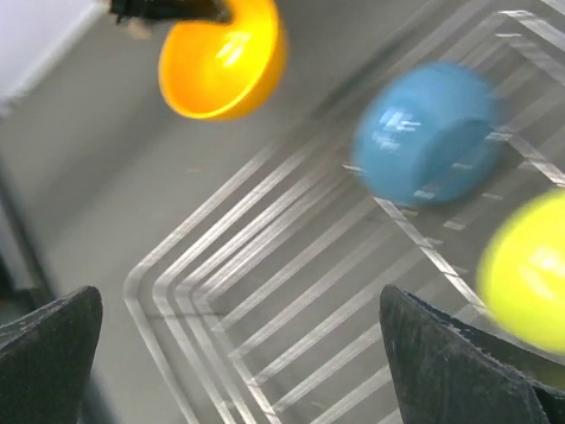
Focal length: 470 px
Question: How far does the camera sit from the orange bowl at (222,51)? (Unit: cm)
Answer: About 40.6 cm

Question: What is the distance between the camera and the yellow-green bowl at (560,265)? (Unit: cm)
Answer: About 27.7 cm

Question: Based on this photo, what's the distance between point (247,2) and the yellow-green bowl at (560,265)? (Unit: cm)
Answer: About 29.2 cm

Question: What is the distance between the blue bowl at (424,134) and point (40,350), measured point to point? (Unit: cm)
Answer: About 28.8 cm

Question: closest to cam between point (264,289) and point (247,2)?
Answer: Point (247,2)

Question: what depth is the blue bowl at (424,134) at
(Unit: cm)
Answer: About 33.0 cm

